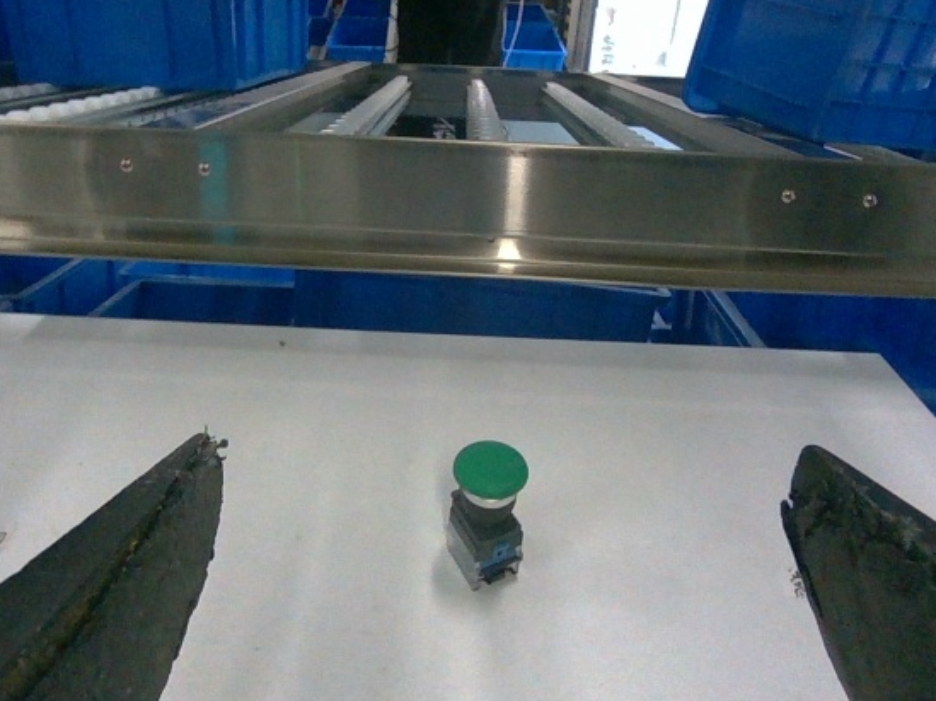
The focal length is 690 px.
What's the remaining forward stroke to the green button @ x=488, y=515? Ignoring sideways offset, the green button @ x=488, y=515 is ahead of the fingertips along the tool axis by 17.1 centimeters.
